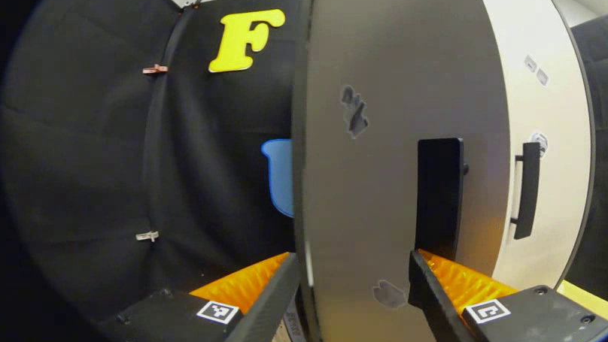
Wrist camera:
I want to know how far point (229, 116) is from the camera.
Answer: 33.3 inches
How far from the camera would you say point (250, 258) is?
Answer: 34.8 inches
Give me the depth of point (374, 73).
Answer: 8.4 inches
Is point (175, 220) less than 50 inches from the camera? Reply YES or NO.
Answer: YES
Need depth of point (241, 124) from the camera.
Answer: 33.2 inches
